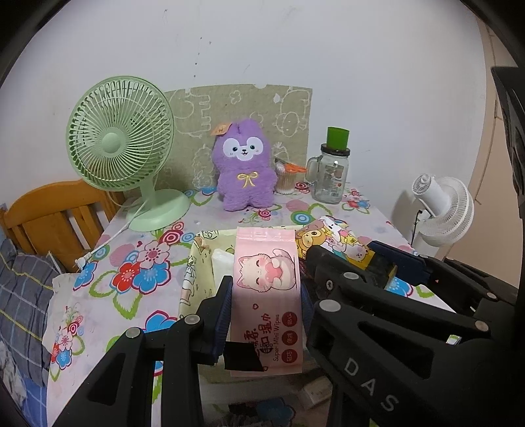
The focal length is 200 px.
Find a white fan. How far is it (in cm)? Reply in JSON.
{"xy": [430, 191], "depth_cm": 50.1}
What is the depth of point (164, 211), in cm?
42.0
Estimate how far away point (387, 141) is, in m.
0.56
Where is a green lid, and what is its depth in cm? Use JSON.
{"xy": [336, 135], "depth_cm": 40.4}
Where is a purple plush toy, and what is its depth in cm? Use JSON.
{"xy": [241, 153], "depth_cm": 42.5}
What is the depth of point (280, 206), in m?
0.48
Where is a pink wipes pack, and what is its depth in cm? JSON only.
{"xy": [266, 319], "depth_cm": 10.2}
